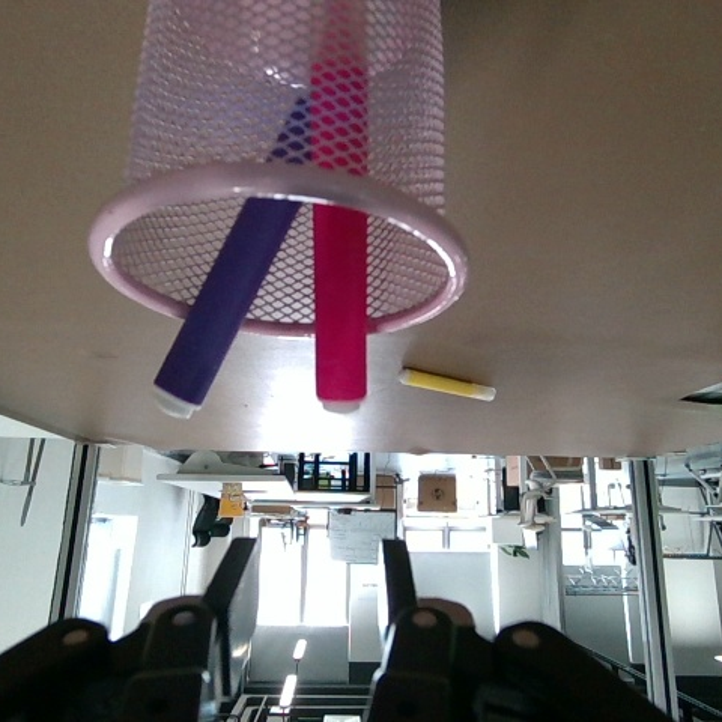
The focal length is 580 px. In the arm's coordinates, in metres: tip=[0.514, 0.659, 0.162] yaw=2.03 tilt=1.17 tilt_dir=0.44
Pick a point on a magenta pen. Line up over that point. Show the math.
Magenta pen: pixel (340, 285)
Going straight down, the gripper lands at: (342, 94)
Offset right in the picture ≈ 0.004 m
Offset up in the picture ≈ 0.044 m (measured in the arm's xy plane; from this camera angle, the point appears below the landing spot)
Picture right, in the arm's axes = (cos(yaw), sin(yaw)) = (cos(2.03), sin(2.03)) = (-0.443, 0.896)
Picture up, in the arm's axes = (-sin(yaw), cos(yaw)) = (-0.896, -0.443)
Move = offset right × picture right + offset up × picture up = 0.004 × (-0.443, 0.896) + 0.044 × (-0.896, -0.443) = (-0.041, -0.016) m
New position = tip + move = (0.514, 0.659) + (-0.041, -0.016) = (0.473, 0.643) m
Distance to move = √((-0.041)² + (-0.016)²) = 0.044 m
Lined up already (within 0.02 m)? 0.044 ≥ 0.02, so no
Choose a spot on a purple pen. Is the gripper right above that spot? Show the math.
Purple pen: pixel (229, 310)
Going straight down, the gripper lands at: (342, 94)
Offset right in the picture ≈ -0.022 m
Offset up in the picture ≈ 0.049 m (measured in the arm's xy plane; from this camera angle, the point appears below the landing spot)
Picture right, in the arm's axes = (cos(yaw), sin(yaw)) = (cos(2.03), sin(2.03)) = (-0.443, 0.896)
Picture up, in the arm's axes = (-sin(yaw), cos(yaw)) = (-0.896, -0.443)
Move = offset right × picture right + offset up × picture up = -0.022 × (-0.443, 0.896) + 0.049 × (-0.896, -0.443) = (-0.034, -0.041) m
New position = tip + move = (0.514, 0.659) + (-0.034, -0.041) = (0.480, 0.618) m
Distance to move = √((-0.034)² + (-0.041)²) = 0.053 m
Lined up (within 0.02 m)? 0.053 ≥ 0.02, so no
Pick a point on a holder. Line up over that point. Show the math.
Holder: pixel (119, 257)
Going straight down, the gripper lands at: (342, 94)
Offset right in the picture ≈ -0.049 m
Offset up in the picture ≈ 0.048 m (measured in the arm's xy plane; from this camera angle, the point appears below the landing spot)
Picture right, in the arm's axes = (cos(yaw), sin(yaw)) = (cos(2.03), sin(2.03)) = (-0.443, 0.896)
Picture up, in the arm's axes = (-sin(yaw), cos(yaw)) = (-0.896, -0.443)
Move = offset right × picture right + offset up × picture up = -0.049 × (-0.443, 0.896) + 0.048 × (-0.896, -0.443) = (-0.021, -0.065) m
New position = tip + move = (0.514, 0.659) + (-0.021, -0.065) = (0.493, 0.594) m
Distance to move = √((-0.021)² + (-0.065)²) = 0.068 m
Lined up already (within 0.02 m)? 0.068 ≥ 0.02, so no
